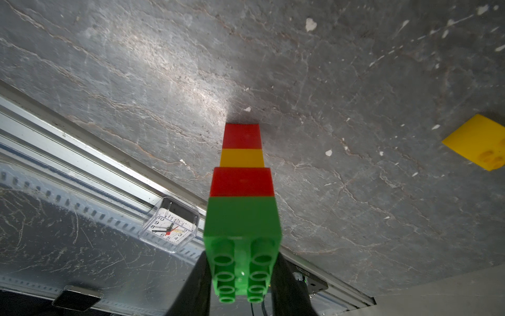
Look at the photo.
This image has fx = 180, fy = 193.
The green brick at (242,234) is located 3.3 cm from the end effector's fingertips.
